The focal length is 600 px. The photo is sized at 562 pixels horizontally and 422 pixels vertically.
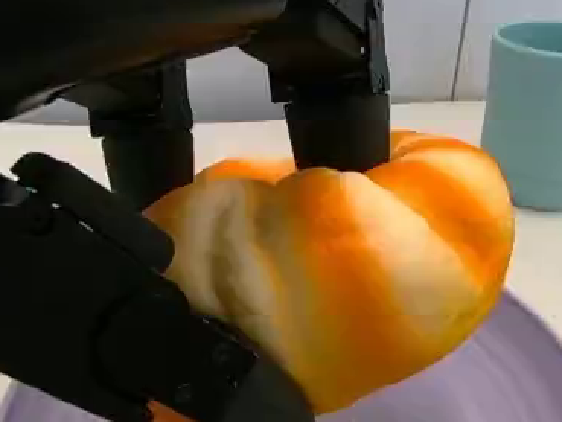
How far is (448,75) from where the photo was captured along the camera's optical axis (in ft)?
1.621

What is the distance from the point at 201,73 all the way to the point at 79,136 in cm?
10.8

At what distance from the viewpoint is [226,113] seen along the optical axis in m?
0.502

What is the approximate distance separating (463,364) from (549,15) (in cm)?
34.0

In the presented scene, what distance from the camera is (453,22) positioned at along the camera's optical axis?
1.517 feet

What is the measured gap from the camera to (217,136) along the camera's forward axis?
1.477 ft

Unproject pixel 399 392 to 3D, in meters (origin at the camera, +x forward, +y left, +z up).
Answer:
(0.238, -0.047, -0.071)

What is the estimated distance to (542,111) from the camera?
32.5 centimetres

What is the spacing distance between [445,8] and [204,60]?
193mm

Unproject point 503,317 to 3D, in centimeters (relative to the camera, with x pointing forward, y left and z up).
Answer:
(24.7, -9.1, -4.4)

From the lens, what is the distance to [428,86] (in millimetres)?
500

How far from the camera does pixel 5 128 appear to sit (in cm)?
45.2

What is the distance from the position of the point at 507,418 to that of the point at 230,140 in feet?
0.933

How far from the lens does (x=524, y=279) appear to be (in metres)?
0.310
